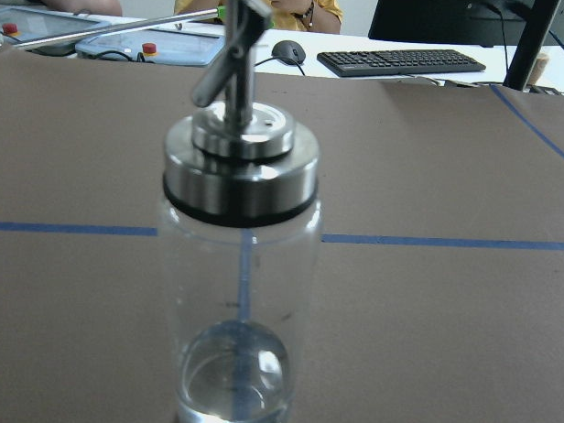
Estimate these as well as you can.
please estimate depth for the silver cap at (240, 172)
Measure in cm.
approximately 12.8 centimetres
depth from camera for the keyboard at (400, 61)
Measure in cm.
approximately 107.6 centimetres
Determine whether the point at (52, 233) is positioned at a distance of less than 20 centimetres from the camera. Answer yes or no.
no
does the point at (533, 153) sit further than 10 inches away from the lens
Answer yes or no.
yes
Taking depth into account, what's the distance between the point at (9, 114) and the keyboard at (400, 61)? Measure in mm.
approximately 895 millimetres
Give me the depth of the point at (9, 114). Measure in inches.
approximately 19.0 inches
